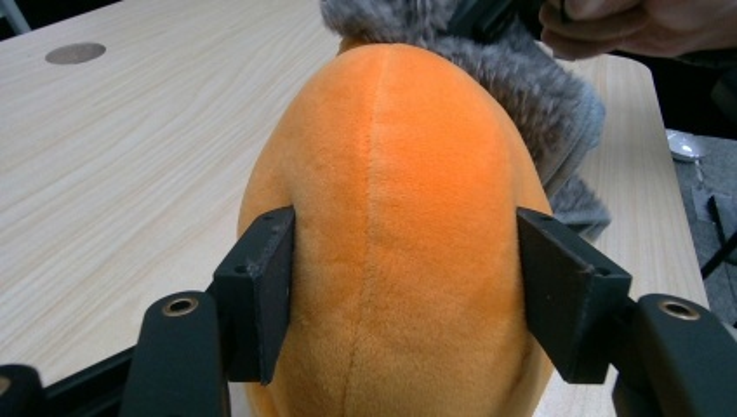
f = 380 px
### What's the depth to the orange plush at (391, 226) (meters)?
0.075 meters.

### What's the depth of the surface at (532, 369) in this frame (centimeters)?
8.5 centimeters.

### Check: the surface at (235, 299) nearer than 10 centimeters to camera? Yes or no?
Yes.

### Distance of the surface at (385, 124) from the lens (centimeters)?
8.3 centimeters.

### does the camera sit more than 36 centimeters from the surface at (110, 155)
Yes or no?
No.

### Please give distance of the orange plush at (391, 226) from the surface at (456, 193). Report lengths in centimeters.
1.5 centimeters.

